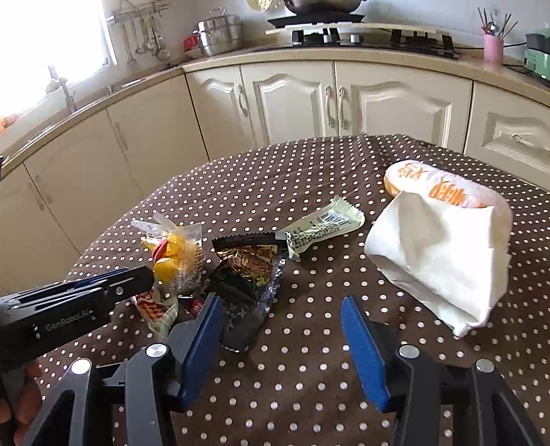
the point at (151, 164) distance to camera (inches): 48
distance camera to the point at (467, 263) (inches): 4
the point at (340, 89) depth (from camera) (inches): 29
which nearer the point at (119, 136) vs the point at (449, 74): point at (449, 74)
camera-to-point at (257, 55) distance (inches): 33
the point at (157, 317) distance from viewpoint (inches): 7
